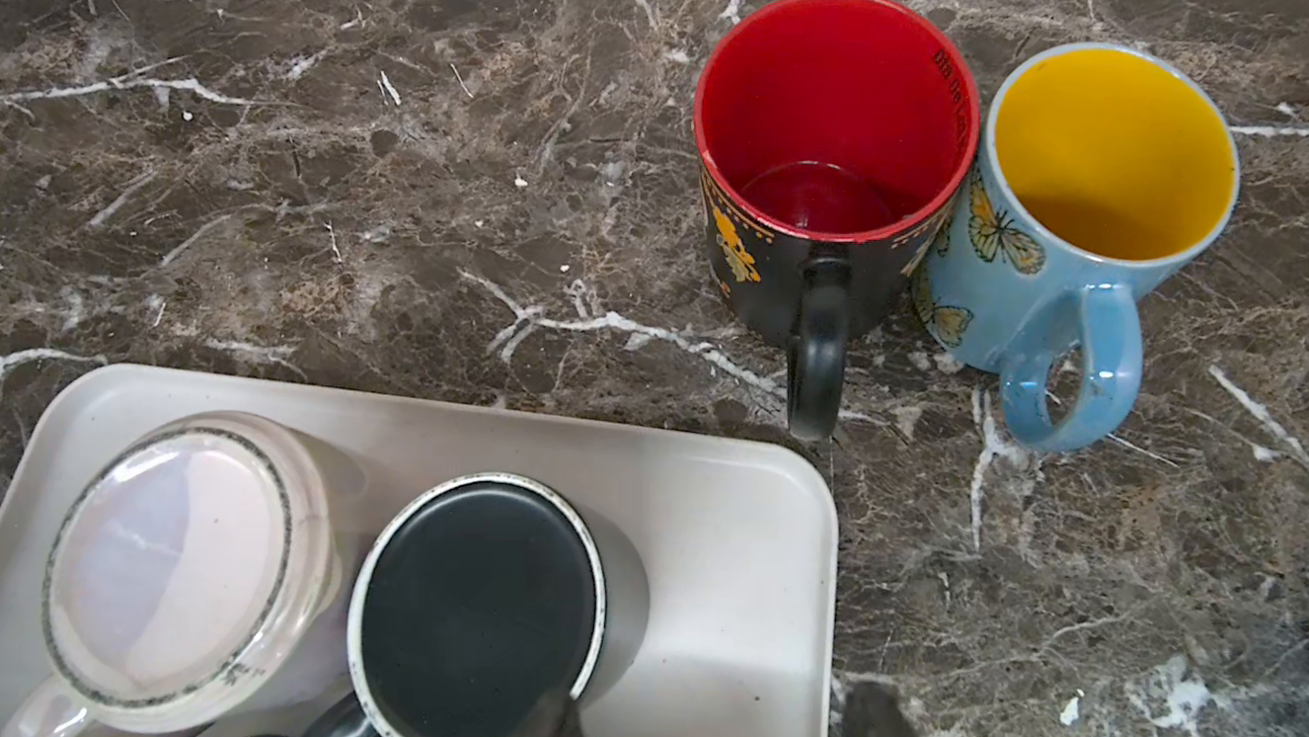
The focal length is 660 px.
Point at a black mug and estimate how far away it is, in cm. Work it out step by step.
Pixel: (500, 593)
Edges: (350, 606), (598, 695)
Size in pixels = √((598 − 350)² + (695 − 606)²) = 263 px
Real size ≈ 8.0 cm
Distance = focal length × real size / size in pixels = 660 × 8.0 / 263 = 20.1 cm
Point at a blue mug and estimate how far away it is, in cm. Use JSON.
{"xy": [1099, 194], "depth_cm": 28.7}
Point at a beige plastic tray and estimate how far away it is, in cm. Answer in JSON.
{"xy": [710, 712], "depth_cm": 27.5}
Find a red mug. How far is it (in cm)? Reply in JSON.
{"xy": [835, 99], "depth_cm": 30.5}
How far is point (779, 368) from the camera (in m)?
0.33
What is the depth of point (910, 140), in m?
0.29
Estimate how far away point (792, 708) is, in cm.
27.5
